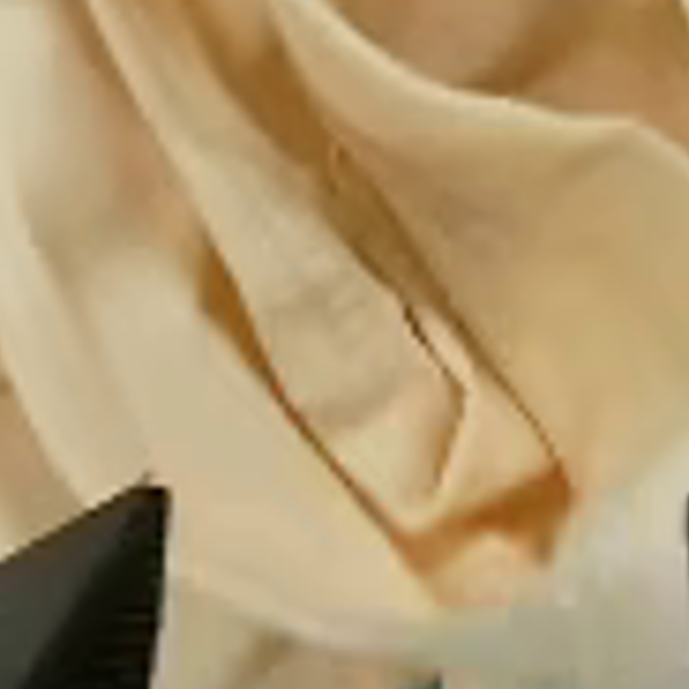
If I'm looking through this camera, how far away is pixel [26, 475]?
29.5 centimeters
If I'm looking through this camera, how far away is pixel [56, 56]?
29.0 centimeters
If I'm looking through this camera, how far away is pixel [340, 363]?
30.2 centimeters
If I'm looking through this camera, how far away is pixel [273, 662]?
31.2 centimeters
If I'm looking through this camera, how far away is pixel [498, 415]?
30.5 centimeters
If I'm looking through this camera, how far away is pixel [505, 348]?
30.1 centimeters
